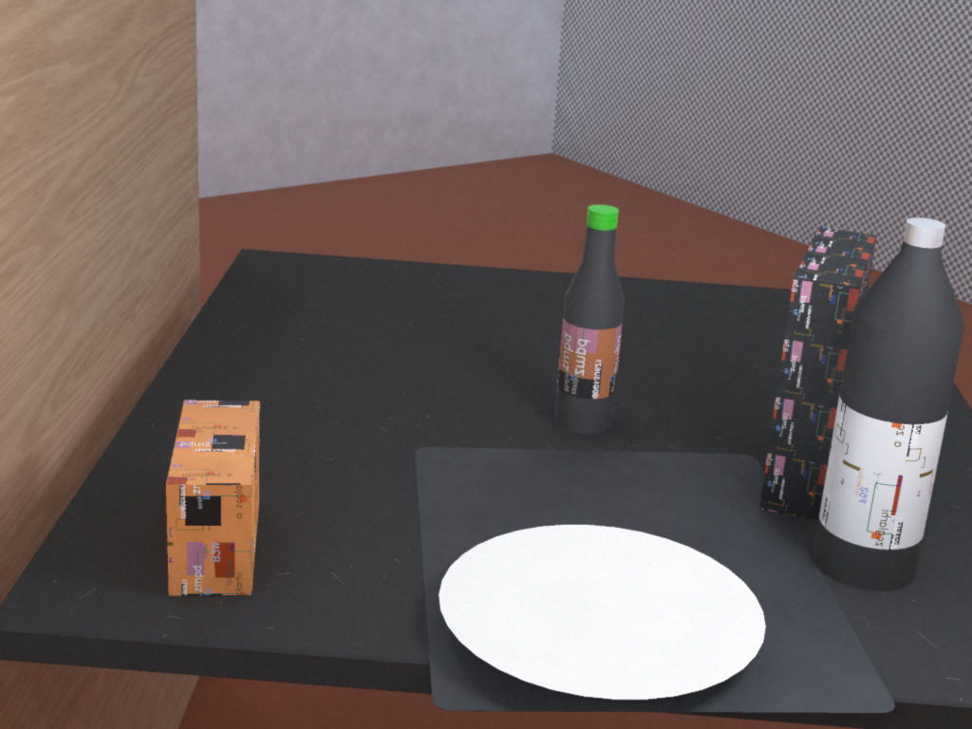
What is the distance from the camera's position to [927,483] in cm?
120.5

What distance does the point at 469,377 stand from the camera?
1.610 m

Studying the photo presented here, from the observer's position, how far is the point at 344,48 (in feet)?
15.546

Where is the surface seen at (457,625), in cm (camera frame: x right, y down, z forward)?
(-2.1, 19.8, 110.3)

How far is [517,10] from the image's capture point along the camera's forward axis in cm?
511.8

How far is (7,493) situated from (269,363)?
0.382 m

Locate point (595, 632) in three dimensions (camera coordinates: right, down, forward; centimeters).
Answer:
(8.6, 21.0, 113.5)

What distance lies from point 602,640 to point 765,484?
0.970ft

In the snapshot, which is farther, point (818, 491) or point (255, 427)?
point (818, 491)

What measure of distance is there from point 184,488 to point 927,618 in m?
0.612

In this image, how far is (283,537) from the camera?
1253 millimetres

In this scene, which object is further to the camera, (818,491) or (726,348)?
(726,348)

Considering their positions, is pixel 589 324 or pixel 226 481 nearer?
pixel 226 481

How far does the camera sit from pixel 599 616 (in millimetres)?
1157

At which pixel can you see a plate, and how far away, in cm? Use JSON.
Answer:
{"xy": [602, 611], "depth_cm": 116.4}

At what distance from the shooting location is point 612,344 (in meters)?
1.459

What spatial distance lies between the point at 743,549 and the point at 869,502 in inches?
5.14

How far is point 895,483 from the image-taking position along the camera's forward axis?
3.910ft
